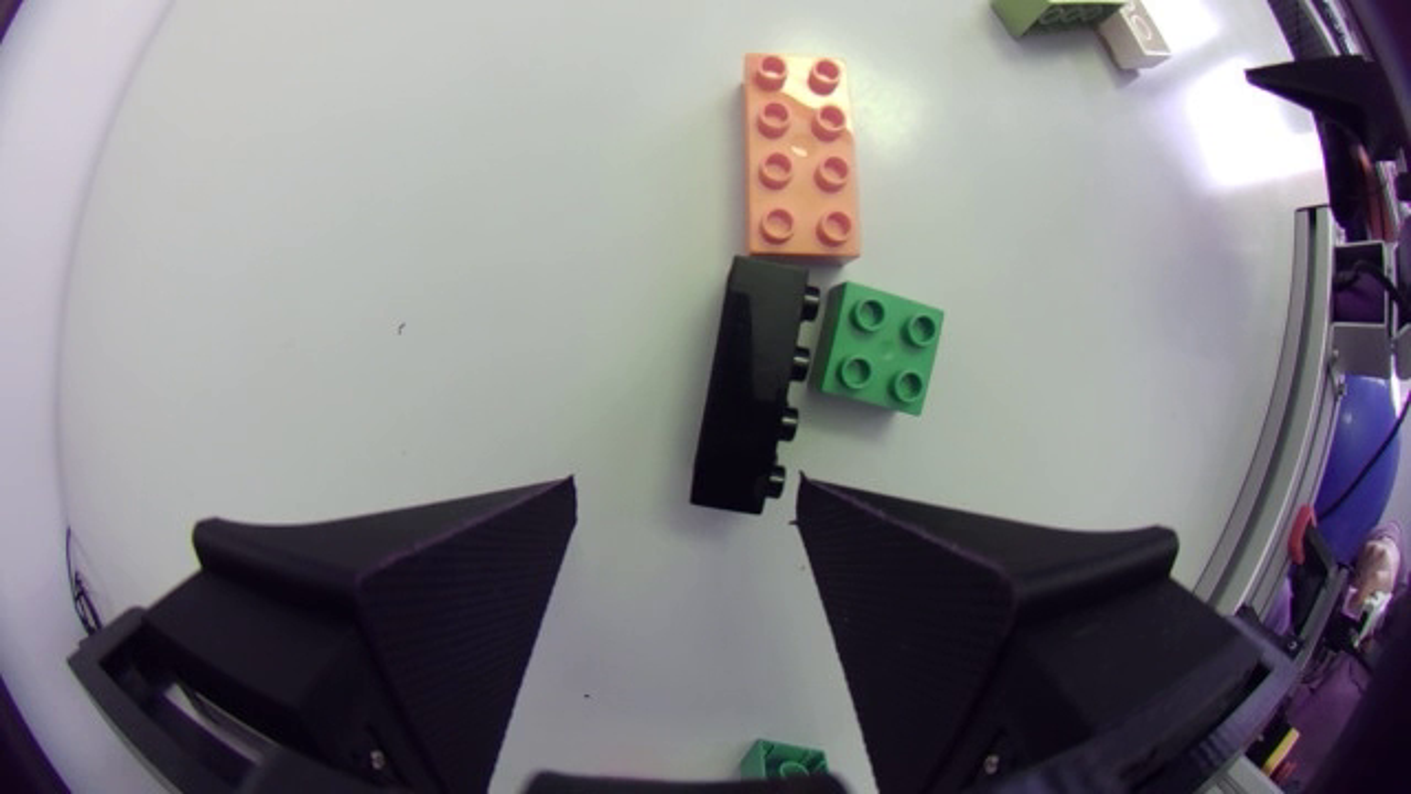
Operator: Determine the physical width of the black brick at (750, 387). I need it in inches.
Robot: 0.8 in
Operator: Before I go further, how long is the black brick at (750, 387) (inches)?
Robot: 2.5 in
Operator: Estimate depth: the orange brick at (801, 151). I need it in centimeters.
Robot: 12.9 cm
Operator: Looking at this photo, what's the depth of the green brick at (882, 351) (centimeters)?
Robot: 13.0 cm
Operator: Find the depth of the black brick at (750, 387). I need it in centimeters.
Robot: 12.3 cm
